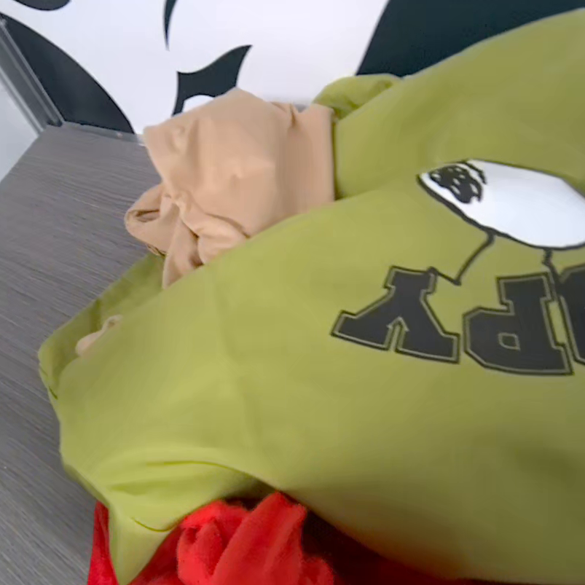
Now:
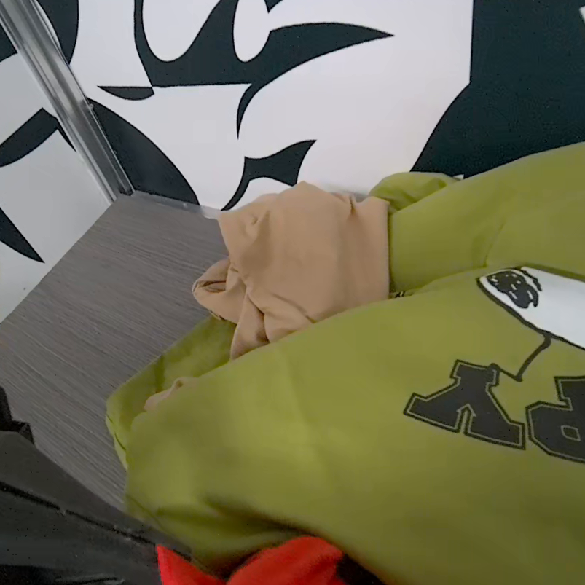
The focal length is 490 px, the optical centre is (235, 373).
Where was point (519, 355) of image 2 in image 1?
[459, 256]
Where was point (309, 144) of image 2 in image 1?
[245, 51]
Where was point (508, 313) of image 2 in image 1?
[450, 210]
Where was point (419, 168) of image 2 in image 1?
[364, 71]
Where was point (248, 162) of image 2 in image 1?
[182, 78]
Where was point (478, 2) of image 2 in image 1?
out of view
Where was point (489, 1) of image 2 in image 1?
out of view
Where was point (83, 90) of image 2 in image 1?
out of view
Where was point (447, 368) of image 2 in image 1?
[381, 277]
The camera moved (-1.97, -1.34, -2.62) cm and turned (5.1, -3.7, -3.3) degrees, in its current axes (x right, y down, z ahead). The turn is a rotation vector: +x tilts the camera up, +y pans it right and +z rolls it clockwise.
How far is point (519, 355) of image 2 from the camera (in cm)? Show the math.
Match in image 1: (459, 256)
Lens distortion: small, but non-square pixels can throw off triangulation
Estimated depth ≈ 22.0 cm
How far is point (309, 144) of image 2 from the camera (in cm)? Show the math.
Match in image 1: (245, 51)
Lens distortion: small, but non-square pixels can throw off triangulation
Estimated depth ≈ 44.6 cm
